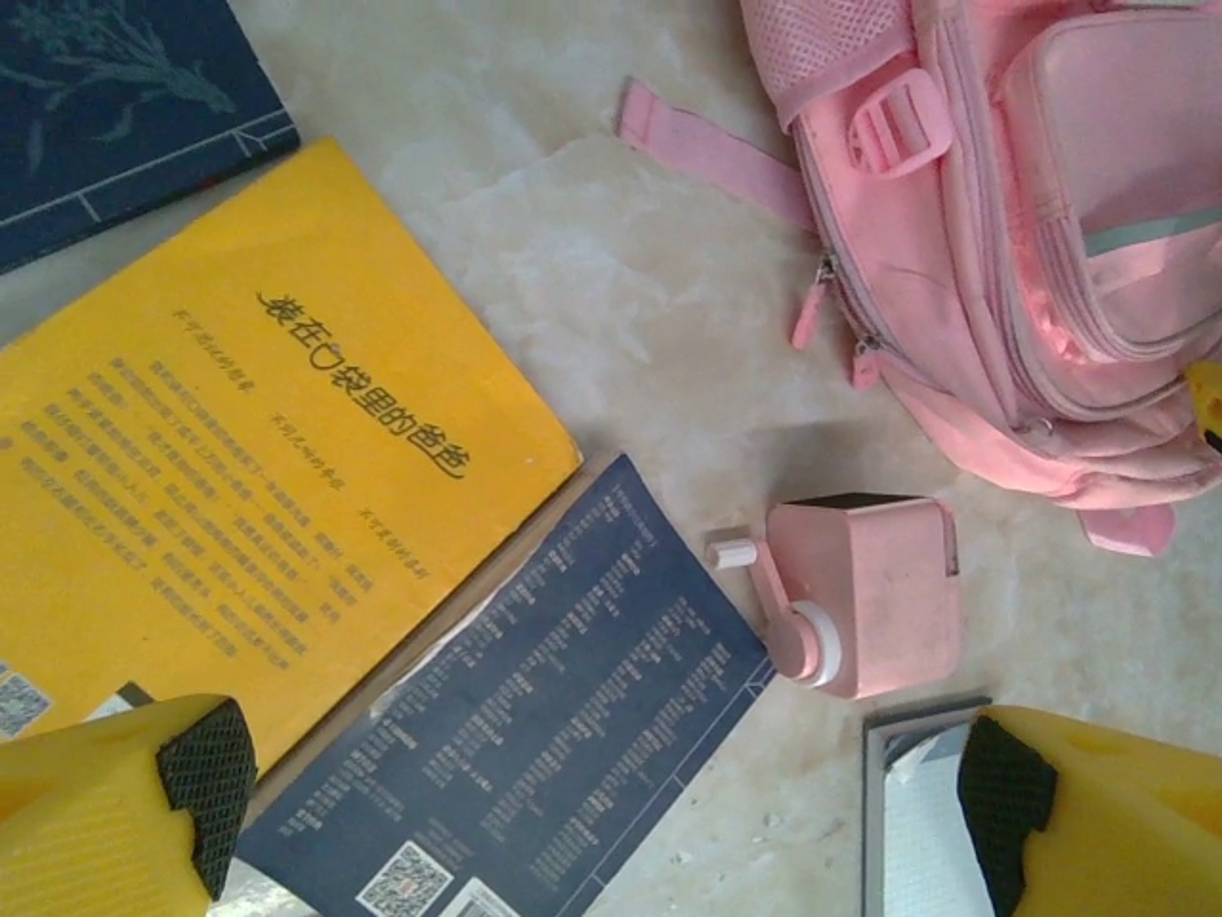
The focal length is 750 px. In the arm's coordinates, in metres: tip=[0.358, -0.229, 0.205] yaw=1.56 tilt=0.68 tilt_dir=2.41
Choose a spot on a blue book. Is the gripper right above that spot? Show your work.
Blue book: pixel (499, 784)
Spot straight below the gripper: (355, 586)
Offset right in the picture ≈ 0.053 m
Offset up in the picture ≈ -0.075 m
Picture right, in the arm's axes = (cos(yaw), sin(yaw)) = (cos(1.56), sin(1.56)) = (0.011, 1.000)
Picture up, in the arm's axes = (-sin(yaw), cos(yaw)) = (-1.000, 0.011)
Move = offset right × picture right + offset up × picture up = 0.053 × (0.011, 1.000) + (-0.075) × (-1.000, 0.011) = (0.076, 0.052) m
New position = tip + move = (0.358, -0.229) + (0.076, 0.052) = (0.434, -0.177) m
Length of the move = √(0.076² + 0.052²) = 0.092 m
Lined up (within 0.02 m)? 0.092 ≥ 0.02, so no
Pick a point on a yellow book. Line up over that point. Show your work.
Yellow book: pixel (270, 440)
Spot straight below the gripper: (355, 586)
Offset right in the picture ≈ -0.028 m
Offset up in the picture ≈ 0.048 m
Picture right, in the arm's axes = (cos(yaw), sin(yaw)) = (cos(1.56), sin(1.56)) = (0.011, 1.000)
Picture up, in the arm's axes = (-sin(yaw), cos(yaw)) = (-1.000, 0.011)
Move = offset right × picture right + offset up × picture up = -0.028 × (0.011, 1.000) + 0.048 × (-1.000, 0.011) = (-0.048, -0.027) m
New position = tip + move = (0.358, -0.229) + (-0.048, -0.027) = (0.310, -0.256) m
Length of the move = √((-0.048)² + (-0.027)²) = 0.055 m
Lined up already (within 0.02 m)? 0.055 ≥ 0.02, so no
